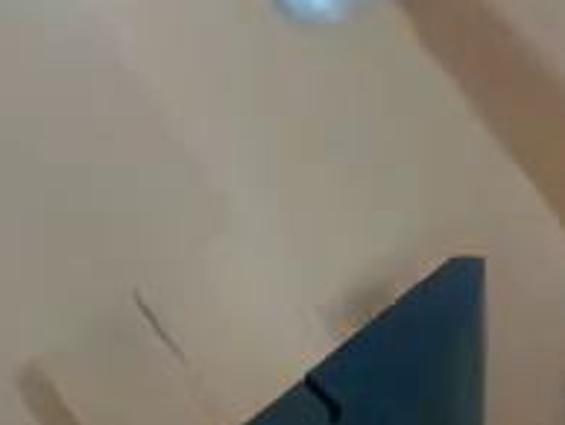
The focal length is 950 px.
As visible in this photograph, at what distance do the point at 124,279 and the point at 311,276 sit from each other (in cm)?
3.3

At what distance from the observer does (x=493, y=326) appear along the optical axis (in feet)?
0.53

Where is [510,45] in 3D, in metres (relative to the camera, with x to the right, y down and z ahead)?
(0.041, -0.030, 0.168)

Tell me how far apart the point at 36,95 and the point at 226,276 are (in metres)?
0.05

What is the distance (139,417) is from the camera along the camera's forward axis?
17.5 centimetres

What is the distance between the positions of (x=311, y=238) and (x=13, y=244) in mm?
52

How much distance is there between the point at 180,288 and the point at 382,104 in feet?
0.16

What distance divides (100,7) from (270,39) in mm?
32

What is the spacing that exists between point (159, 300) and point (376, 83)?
0.05 metres

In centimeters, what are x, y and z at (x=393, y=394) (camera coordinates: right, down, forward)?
(0.9, 1.4, 7.3)

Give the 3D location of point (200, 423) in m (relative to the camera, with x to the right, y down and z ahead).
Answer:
(-0.013, 0.035, 0.173)

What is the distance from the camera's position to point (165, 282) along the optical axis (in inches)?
6.96

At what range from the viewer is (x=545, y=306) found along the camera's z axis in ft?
0.53

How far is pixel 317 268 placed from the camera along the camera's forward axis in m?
0.17

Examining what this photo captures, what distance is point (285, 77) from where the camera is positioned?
176mm

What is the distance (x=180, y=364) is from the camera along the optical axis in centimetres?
17.5

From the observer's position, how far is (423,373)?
3.00 inches

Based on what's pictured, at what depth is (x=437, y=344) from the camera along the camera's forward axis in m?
0.08
